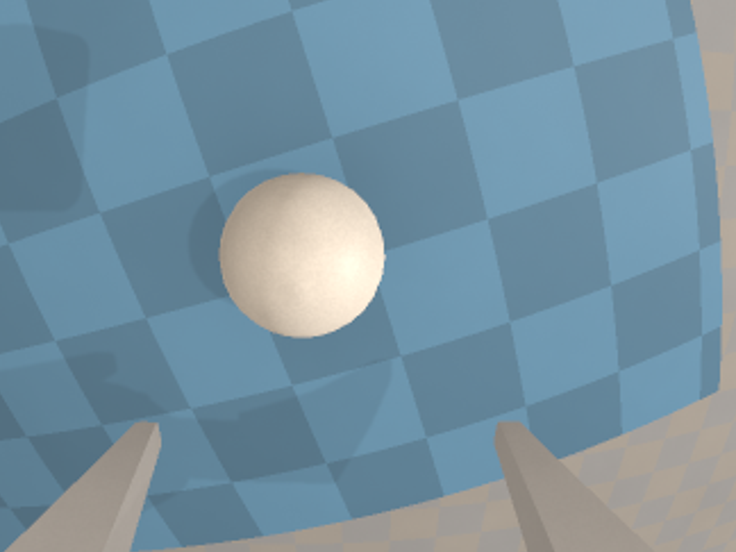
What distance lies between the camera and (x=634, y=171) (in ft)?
0.56

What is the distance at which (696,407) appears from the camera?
0.22m

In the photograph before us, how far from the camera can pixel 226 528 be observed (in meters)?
0.22

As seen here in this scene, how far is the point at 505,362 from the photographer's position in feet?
0.64

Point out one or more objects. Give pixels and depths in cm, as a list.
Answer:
- ball (300,255): 12.8 cm

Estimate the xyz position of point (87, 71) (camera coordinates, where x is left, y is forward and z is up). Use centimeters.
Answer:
(8.1, 14.5, 5.7)

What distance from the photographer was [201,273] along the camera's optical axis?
0.566 ft

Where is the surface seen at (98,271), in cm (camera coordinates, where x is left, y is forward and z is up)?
(8.5, 17.0, -0.1)

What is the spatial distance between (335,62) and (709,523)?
11.51 inches

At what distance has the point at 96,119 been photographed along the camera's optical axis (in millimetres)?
151

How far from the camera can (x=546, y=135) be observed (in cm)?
16.3

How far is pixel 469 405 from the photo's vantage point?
0.20 meters
